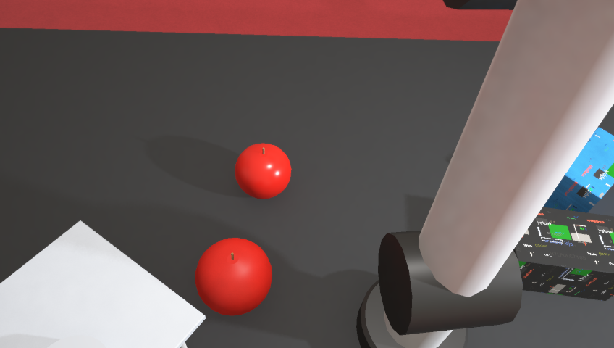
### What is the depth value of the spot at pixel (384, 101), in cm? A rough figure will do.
75 centimeters

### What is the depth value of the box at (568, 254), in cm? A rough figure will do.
51 centimeters

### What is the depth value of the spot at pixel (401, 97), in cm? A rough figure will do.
76 centimeters

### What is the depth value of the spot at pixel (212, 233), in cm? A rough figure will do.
56 centimeters

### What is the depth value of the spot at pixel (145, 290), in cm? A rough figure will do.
42 centimeters

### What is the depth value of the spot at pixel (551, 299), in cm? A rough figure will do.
54 centimeters

